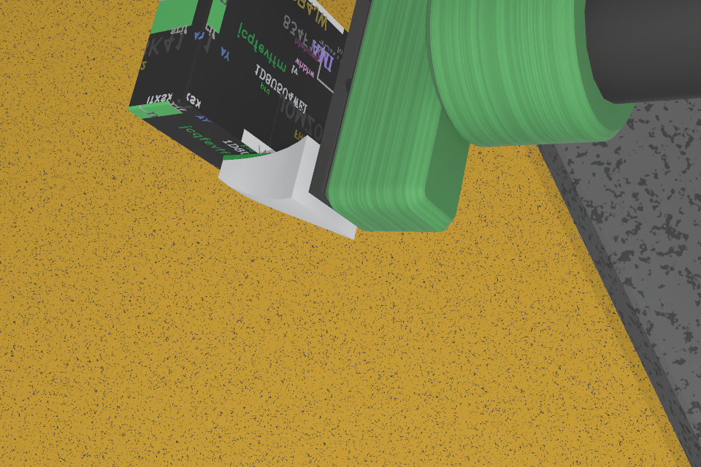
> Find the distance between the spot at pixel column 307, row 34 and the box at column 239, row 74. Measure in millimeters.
45 mm.
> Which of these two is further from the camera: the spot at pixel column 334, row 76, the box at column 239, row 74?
The spot at pixel column 334, row 76.
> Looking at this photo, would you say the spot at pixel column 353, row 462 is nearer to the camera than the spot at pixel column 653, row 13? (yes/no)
No.
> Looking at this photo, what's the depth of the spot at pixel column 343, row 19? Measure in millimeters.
1182 mm.
